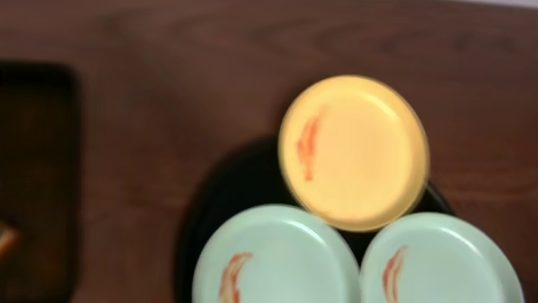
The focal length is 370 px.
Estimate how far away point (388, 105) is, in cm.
44.8
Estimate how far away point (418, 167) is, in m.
0.445
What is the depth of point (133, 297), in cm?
37.9
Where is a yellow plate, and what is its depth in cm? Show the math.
Position in the image: (353, 143)
Edges: (318, 82), (388, 222)
Apparent size = sqrt((388 - 318)**2 + (222 - 82)**2) = 157 px
Actual size ~ 18.3 cm
Distance = focal length * actual size / apparent size = 370 * 18.3 / 157 = 43.1 cm
